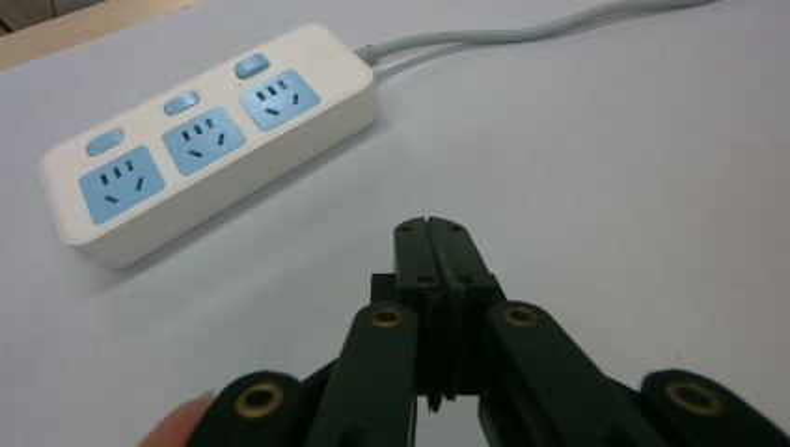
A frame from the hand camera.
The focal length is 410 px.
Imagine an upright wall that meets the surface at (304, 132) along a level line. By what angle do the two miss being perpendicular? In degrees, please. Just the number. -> 87
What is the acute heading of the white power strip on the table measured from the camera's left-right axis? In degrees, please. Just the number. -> 36
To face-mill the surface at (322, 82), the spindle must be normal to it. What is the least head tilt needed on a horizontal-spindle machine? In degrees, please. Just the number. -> 89
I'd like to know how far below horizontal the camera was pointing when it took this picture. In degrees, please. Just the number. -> 60
